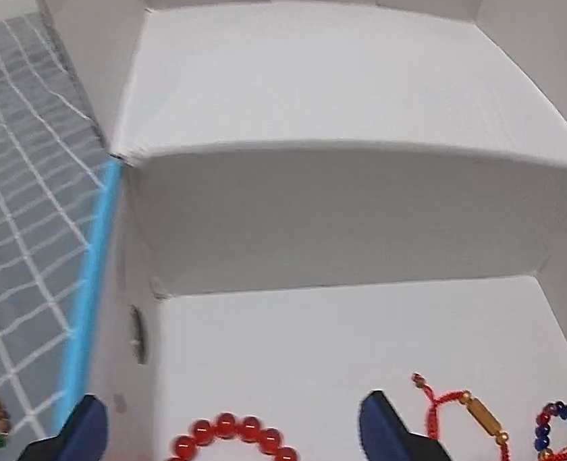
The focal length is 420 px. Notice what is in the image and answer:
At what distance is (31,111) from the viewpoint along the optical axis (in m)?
0.52

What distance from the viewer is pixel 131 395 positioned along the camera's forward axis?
0.582ft

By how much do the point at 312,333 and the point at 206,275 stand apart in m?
0.08

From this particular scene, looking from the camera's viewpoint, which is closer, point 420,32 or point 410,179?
point 410,179

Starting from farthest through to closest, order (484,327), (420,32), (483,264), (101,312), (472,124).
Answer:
1. (420,32)
2. (483,264)
3. (484,327)
4. (472,124)
5. (101,312)

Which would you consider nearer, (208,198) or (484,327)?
(208,198)

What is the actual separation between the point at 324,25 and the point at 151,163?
207 millimetres

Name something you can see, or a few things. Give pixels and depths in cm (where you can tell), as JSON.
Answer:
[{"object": "multicolour bead bracelet", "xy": [563, 449]}, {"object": "white cardboard box", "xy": [342, 234], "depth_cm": 26.2}, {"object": "red cord bracelet", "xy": [470, 415]}]

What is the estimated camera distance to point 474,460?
0.678ft

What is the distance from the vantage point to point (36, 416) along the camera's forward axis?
0.20 metres

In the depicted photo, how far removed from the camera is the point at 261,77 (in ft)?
0.83

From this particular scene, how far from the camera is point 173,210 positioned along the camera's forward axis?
228 mm

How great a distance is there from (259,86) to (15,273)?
0.24 meters

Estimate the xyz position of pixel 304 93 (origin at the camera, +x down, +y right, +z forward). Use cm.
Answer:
(-8.4, 1.4, 24.4)

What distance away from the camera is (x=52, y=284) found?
27.9 centimetres

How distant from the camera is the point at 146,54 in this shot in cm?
27.2

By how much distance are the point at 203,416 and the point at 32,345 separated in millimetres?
128

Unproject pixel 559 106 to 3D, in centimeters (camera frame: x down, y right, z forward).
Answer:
(-11.4, 23.5, 28.5)
